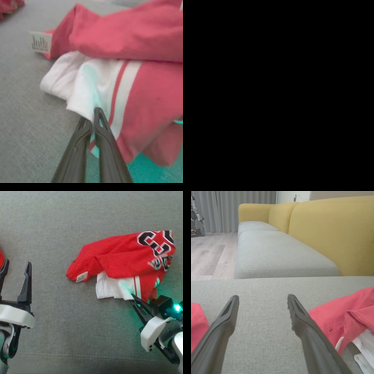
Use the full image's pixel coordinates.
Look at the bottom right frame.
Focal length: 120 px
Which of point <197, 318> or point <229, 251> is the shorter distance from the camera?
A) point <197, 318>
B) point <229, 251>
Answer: A
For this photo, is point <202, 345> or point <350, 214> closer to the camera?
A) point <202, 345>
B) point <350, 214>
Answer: A
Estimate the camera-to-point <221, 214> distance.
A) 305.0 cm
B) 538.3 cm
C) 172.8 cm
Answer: A
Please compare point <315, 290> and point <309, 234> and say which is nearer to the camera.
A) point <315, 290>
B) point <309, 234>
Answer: A
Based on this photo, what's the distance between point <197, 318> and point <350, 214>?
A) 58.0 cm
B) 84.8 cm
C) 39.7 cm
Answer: B
